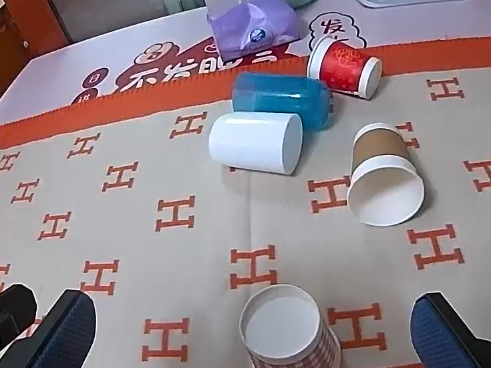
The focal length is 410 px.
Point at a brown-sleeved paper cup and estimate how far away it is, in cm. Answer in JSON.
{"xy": [383, 175], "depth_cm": 37.8}
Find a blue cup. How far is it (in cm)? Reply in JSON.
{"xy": [282, 101], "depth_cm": 48.8}
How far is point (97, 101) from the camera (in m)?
0.711
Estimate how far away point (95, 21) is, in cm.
97.2
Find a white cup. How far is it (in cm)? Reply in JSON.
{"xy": [254, 142], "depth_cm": 46.4}
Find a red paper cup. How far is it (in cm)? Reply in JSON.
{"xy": [343, 68], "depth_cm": 51.1}
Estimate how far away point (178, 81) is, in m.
0.677
